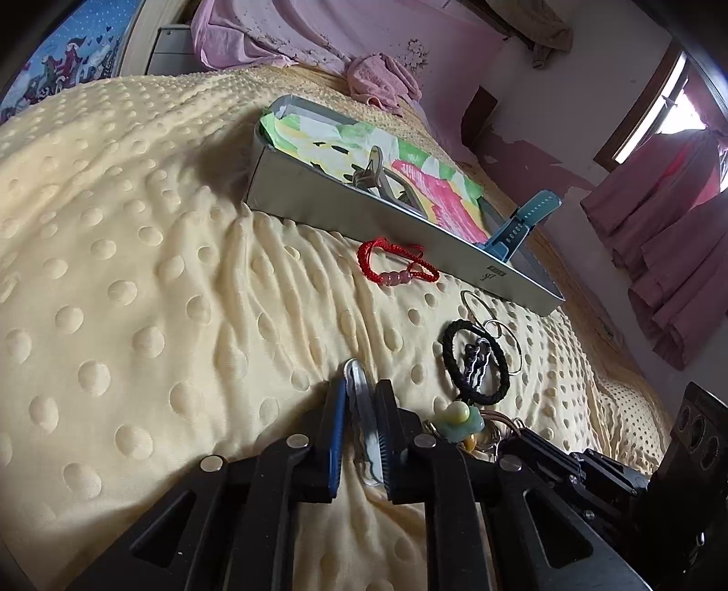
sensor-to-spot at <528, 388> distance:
17.2 cm
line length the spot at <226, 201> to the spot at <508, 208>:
120.9 cm
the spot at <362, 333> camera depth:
12.1 cm
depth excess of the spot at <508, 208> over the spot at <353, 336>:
90.0 cm
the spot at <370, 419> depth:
10.0 cm
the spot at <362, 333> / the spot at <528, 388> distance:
13.9 cm
